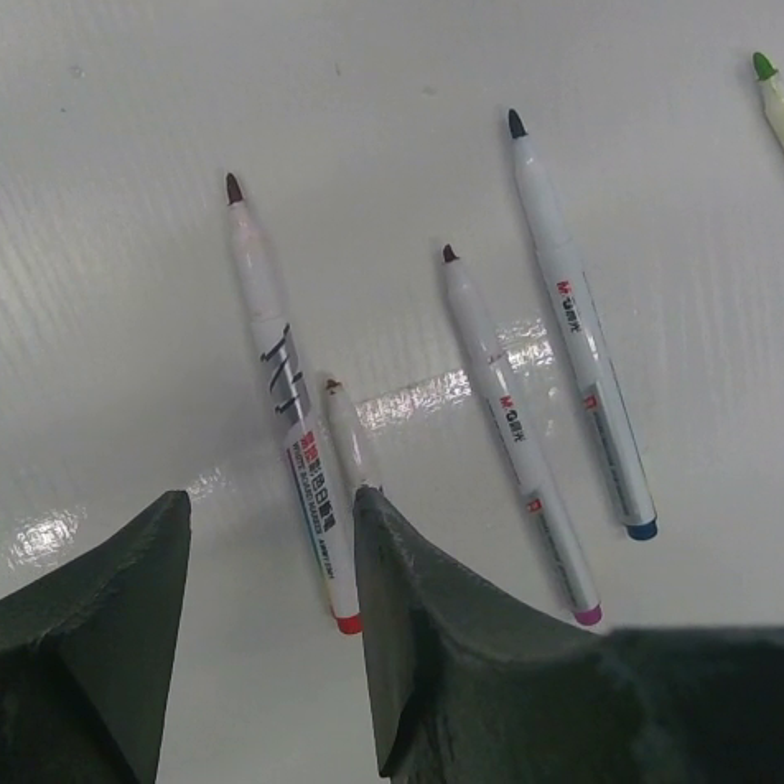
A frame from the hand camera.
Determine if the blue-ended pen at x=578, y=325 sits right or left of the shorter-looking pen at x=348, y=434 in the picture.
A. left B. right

B

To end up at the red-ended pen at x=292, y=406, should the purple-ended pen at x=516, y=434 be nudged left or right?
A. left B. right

A

